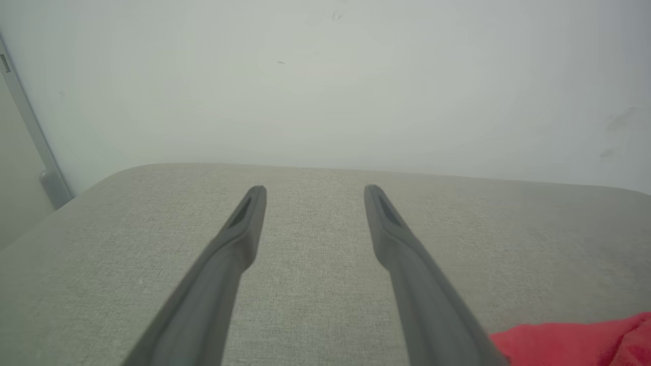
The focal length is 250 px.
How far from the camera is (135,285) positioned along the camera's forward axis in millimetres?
225

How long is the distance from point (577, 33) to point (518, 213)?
459 mm

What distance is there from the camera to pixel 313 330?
198mm

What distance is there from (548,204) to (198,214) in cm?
52.2

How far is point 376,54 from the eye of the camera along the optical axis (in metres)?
0.52

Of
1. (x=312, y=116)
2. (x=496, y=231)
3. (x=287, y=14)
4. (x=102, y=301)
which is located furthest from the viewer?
(x=312, y=116)

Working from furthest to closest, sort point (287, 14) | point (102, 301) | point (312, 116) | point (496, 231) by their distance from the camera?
point (312, 116), point (287, 14), point (496, 231), point (102, 301)

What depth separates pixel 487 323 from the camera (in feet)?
0.69

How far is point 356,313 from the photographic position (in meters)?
0.21

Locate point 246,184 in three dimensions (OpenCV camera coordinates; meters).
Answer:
(-0.122, 0.020, 0.394)

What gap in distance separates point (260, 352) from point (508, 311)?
22.0 centimetres

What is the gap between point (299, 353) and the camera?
0.600ft

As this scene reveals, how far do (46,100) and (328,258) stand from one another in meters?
0.80

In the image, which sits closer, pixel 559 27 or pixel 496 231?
pixel 496 231

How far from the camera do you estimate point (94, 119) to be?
59.4cm

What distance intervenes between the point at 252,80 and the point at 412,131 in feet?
1.27

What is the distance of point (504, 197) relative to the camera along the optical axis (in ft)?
1.29

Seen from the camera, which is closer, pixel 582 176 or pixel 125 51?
pixel 125 51

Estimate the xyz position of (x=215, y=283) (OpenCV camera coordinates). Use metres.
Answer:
(-0.028, 0.029, 0.063)

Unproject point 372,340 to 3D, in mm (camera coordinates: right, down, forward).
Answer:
(38, 134, 194)

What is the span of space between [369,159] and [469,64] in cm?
30.1

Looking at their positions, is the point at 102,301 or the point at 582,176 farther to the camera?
the point at 582,176

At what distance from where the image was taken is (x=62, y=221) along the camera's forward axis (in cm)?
30.6
